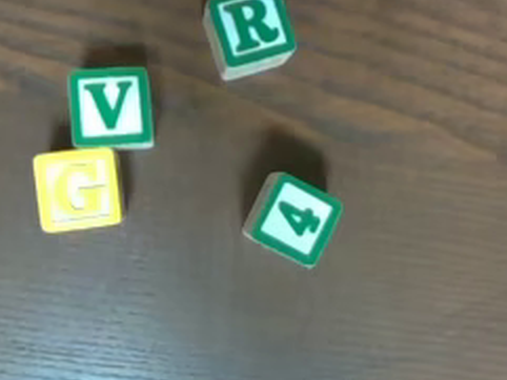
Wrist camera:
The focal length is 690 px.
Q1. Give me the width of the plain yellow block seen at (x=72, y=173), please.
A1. 3.1 centimeters

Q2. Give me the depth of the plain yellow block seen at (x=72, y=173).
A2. 26.3 centimeters

